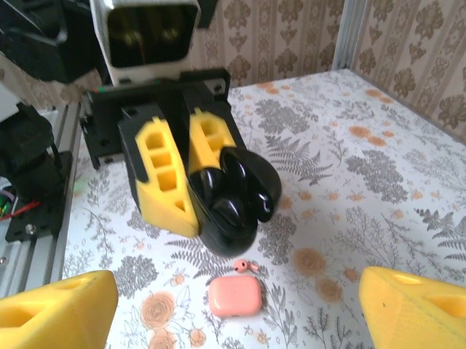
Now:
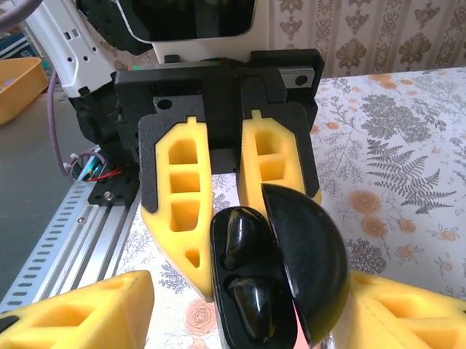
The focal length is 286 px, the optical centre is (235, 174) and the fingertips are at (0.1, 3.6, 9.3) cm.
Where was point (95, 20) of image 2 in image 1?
[18, 58]
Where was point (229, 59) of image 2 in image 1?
[166, 79]
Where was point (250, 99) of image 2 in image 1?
[191, 101]
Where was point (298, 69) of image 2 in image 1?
[214, 81]
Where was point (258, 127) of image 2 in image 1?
[201, 118]
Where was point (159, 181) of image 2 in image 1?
[144, 161]
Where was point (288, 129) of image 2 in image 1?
[220, 116]
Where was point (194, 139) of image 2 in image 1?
[160, 130]
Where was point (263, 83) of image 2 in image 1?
[196, 90]
